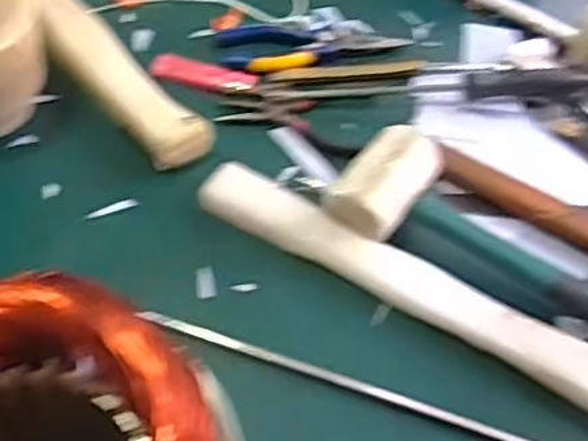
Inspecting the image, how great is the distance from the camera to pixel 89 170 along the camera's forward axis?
0.544 m

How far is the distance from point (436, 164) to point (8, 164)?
0.302 metres

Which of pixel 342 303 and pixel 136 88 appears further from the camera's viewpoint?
pixel 136 88

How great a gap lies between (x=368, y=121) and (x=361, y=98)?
0.022 m

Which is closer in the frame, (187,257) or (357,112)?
(187,257)

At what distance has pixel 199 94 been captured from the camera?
591 mm

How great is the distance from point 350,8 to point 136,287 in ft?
1.105

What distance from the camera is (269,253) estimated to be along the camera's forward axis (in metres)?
0.500

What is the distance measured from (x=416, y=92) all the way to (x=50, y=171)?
0.938 feet

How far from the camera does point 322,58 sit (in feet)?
2.060

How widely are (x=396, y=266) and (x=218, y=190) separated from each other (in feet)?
0.418

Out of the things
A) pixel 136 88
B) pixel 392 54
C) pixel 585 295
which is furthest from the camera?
pixel 392 54

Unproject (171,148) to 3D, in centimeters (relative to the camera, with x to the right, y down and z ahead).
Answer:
(-8.5, -5.0, 52.5)

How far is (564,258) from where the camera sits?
1.661 ft

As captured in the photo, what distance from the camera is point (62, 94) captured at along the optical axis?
1.961 feet

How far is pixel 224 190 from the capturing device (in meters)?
0.510

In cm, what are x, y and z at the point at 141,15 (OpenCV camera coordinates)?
(-13.1, -17.7, 65.5)

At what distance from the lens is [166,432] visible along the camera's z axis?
24.7 centimetres

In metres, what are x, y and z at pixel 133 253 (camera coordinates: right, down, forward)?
(-0.105, 0.021, 0.500)

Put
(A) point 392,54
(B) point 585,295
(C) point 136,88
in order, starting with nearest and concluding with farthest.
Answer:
(B) point 585,295
(C) point 136,88
(A) point 392,54

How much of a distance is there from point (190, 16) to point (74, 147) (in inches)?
6.87

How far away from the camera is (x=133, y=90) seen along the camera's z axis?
54.6cm
